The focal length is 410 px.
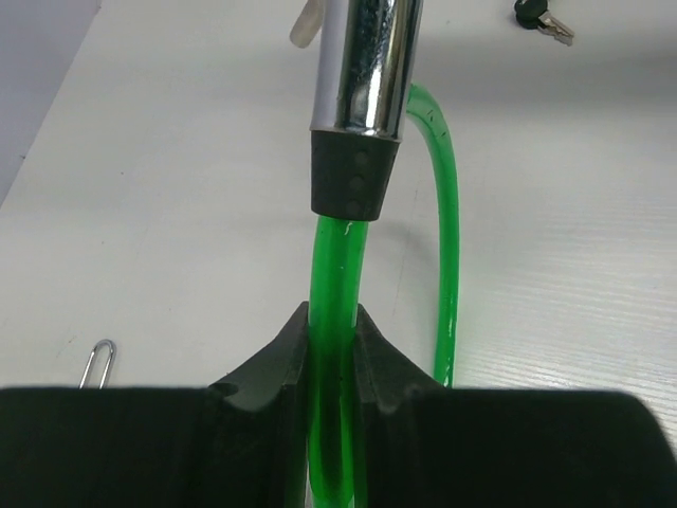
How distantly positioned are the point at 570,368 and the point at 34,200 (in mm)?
527

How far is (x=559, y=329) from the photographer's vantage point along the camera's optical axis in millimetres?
256

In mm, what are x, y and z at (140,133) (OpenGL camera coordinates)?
(-212, 133, -429)

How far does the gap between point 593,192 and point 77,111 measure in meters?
0.533

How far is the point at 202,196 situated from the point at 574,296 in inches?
12.20

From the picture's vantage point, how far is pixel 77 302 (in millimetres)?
376

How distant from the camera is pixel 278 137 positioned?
0.373 meters

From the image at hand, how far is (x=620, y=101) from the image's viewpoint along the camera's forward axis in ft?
0.965

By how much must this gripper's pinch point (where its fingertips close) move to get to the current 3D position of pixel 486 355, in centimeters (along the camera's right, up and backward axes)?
(9.7, -4.2, -11.4)

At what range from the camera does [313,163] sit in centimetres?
9.2

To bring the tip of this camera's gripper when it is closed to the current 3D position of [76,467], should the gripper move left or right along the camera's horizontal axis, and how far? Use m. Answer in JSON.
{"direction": "left", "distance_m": 0.016}

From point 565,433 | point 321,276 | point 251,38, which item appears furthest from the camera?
point 251,38

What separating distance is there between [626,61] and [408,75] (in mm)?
310

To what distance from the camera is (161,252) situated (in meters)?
0.368

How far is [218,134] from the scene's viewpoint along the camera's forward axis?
1.300 feet

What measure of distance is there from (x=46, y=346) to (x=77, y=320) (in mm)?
38

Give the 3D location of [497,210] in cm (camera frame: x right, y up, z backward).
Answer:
(11.2, 3.6, -29.3)

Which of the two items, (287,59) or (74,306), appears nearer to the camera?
(74,306)

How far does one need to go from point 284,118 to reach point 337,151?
316mm

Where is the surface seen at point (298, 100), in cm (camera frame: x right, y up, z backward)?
(-4.0, 14.9, -38.2)

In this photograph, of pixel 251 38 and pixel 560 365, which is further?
pixel 251 38

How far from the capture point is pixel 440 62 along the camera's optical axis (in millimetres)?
350

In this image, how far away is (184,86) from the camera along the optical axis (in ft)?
1.427

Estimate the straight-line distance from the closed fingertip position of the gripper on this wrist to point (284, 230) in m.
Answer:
0.199

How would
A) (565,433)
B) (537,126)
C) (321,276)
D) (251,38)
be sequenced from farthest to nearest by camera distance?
(251,38) → (537,126) → (321,276) → (565,433)

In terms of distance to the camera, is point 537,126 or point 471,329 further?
point 537,126

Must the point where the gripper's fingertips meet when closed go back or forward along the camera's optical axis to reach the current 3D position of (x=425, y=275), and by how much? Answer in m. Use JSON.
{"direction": "forward", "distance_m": 0.142}
